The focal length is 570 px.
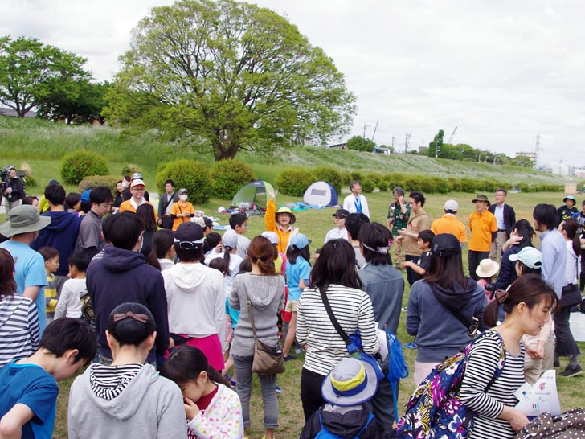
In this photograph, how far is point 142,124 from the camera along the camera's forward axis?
1225 inches

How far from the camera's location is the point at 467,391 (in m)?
2.66

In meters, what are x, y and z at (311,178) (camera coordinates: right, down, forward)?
(0.98, -2.14, 29.46)

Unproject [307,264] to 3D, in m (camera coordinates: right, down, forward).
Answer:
(0.16, 0.48, 5.95)

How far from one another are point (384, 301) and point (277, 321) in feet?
2.82

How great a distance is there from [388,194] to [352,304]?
3222 centimetres

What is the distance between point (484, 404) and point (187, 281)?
233cm

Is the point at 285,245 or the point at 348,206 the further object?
the point at 348,206

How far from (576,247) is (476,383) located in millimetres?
5191

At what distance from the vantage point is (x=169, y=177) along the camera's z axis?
22.1m

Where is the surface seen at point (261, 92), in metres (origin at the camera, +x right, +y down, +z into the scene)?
(-1.77, -7.26, 32.51)

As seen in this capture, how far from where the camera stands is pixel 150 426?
2155 millimetres

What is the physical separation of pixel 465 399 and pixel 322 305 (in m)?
1.17

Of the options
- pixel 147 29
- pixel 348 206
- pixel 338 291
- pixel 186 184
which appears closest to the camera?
pixel 338 291

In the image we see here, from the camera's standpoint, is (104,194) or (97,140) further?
(97,140)

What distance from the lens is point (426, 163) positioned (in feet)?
218

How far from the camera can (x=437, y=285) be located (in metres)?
4.19

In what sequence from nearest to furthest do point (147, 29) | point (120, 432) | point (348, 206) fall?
point (120, 432) → point (348, 206) → point (147, 29)

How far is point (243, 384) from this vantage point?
461 cm

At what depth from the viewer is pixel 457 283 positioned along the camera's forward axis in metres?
4.17

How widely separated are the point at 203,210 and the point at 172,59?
13.7 meters

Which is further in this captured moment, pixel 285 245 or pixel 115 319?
pixel 285 245

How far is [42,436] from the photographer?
244 cm
